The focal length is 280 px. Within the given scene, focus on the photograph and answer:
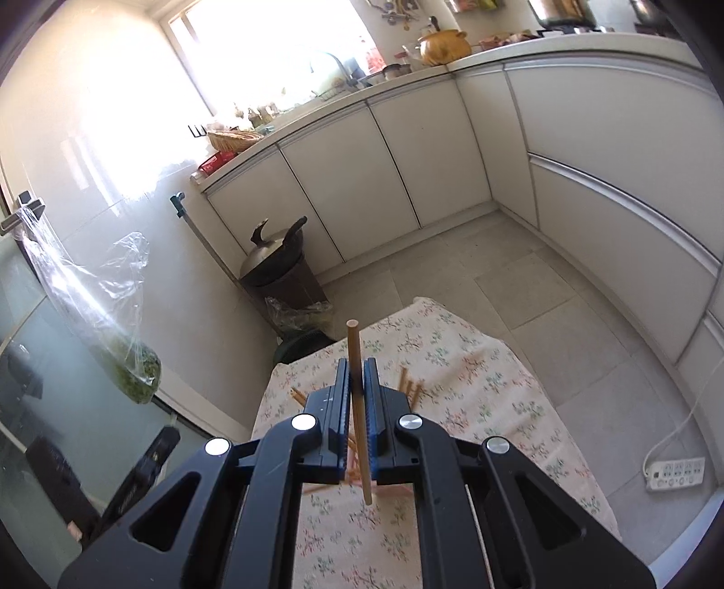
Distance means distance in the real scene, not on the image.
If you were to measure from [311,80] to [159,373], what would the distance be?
1.484 metres

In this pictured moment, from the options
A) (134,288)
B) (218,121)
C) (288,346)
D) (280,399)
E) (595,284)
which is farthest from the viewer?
(218,121)

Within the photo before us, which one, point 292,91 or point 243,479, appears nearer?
point 243,479

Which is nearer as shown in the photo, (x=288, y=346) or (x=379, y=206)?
(x=288, y=346)

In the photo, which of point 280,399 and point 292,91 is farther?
point 292,91

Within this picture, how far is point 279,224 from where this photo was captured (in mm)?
1190

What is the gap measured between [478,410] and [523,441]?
0.325 feet

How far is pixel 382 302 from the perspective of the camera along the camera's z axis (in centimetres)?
116.2

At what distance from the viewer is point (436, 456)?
0.208 ft

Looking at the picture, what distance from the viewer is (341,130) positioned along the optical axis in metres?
0.975

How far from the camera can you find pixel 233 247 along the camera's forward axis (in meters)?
1.176

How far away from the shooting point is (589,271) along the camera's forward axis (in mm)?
689

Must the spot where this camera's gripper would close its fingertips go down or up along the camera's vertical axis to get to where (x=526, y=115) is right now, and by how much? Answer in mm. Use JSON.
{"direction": "up", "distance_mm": 598}

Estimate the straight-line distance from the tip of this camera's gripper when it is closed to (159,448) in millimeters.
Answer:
188

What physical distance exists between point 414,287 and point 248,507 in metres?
1.130

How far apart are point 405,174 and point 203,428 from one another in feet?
3.834

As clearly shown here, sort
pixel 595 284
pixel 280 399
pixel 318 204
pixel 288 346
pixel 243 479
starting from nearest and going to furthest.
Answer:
pixel 243 479 < pixel 280 399 < pixel 595 284 < pixel 288 346 < pixel 318 204

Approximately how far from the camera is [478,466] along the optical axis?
0.063 meters

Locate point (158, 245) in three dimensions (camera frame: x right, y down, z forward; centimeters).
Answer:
(-62.6, -17.0, 70.1)

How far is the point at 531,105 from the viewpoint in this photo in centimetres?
54.2

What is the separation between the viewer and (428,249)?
50.72 inches

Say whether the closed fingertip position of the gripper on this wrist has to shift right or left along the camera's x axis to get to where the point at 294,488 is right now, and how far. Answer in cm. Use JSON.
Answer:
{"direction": "left", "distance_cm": 1.7}

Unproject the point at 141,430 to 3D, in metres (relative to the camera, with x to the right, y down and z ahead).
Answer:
(-0.405, 0.245, 0.363)

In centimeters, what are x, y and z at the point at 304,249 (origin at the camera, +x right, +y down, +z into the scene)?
(-25.1, -23.6, 128.4)

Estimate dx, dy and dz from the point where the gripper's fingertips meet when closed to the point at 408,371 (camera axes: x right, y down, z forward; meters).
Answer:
(0.098, 0.103, 0.396)

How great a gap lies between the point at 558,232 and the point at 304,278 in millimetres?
997

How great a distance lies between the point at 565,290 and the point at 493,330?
312mm
